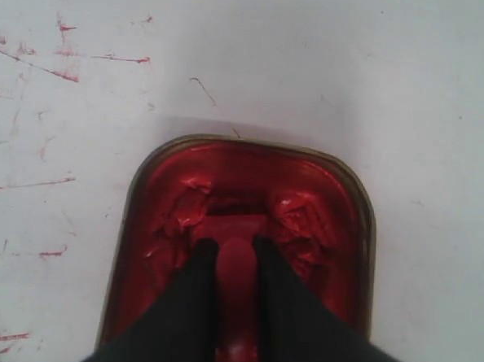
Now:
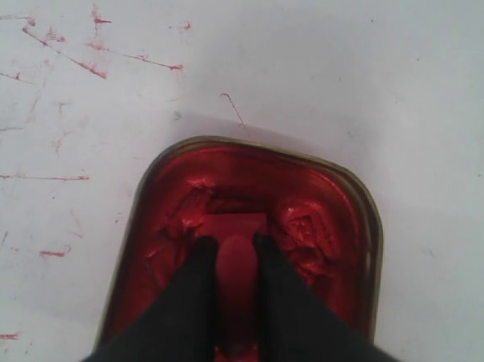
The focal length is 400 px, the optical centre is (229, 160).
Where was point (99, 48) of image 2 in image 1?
[68, 54]
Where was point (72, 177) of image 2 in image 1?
[59, 180]
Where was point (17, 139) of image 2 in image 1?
[4, 152]
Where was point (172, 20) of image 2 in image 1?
[134, 16]
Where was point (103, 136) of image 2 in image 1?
[83, 137]
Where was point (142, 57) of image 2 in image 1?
[110, 56]
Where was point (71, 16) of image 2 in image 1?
[38, 29]
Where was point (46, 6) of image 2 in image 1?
[13, 23]
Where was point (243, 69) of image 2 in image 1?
[209, 52]
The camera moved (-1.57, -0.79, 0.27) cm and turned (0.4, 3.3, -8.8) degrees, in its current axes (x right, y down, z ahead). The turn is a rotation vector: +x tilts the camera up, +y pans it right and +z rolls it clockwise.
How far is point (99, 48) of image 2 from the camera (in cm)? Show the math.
Same point in image 1: (68, 54)
Lens distortion: small
Corrected for the turn = (68, 54) rotated by (-0.4, -3.3, 8.8) degrees = (60, 29)
Parallax in x = 60 - 99 = -39 px
Pixels from centre = 60 - 229 = -169 px
Depth = (focal length * move right - pixels from centre * move ahead) / parallax = (400 * (-1.57) - (-169) * 0.27) / (-39) = (-628 - (-45.63)) / (-39) = -582.37 / (-39) = 14.9 cm
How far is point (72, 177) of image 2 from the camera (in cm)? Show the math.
Same point in image 1: (59, 180)
Lens distortion: small
Corrected for the turn = (59, 180) rotated by (-0.4, -3.3, 8.8) degrees = (30, 155)
Parallax in x = 30 - 72 = -42 px
Pixels from centre = 30 - 229 = -199 px
Depth = (focal length * move right - pixels from centre * move ahead) / parallax = (400 * (-1.57) - (-199) * 0.27) / (-42) = (-628 - (-53.73)) / (-42) = -574.27 / (-42) = 13.7 cm
